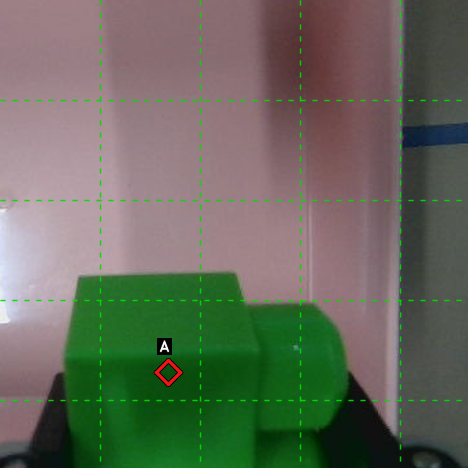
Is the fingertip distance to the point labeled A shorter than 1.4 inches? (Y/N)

N.

